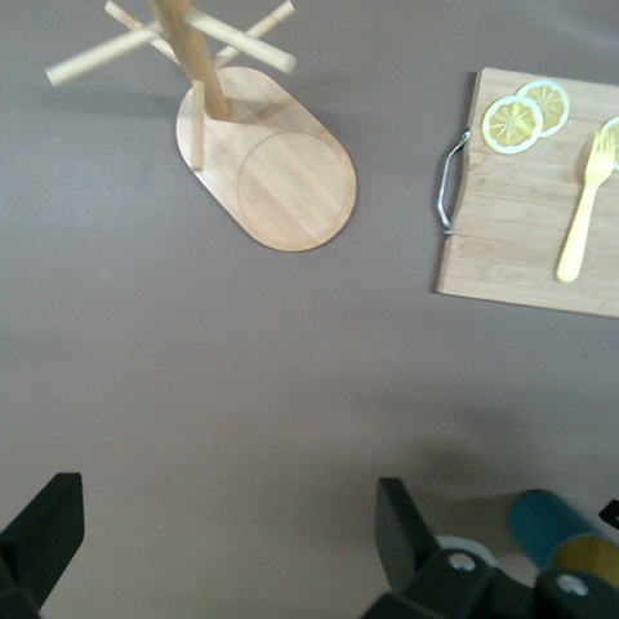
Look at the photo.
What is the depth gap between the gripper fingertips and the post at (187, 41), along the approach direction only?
18.8 centimetres.
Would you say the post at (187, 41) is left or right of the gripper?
Left.
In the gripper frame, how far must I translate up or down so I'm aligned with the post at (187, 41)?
Up: 22.9 centimetres.
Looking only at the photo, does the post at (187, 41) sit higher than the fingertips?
Yes.
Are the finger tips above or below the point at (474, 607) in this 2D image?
Above.
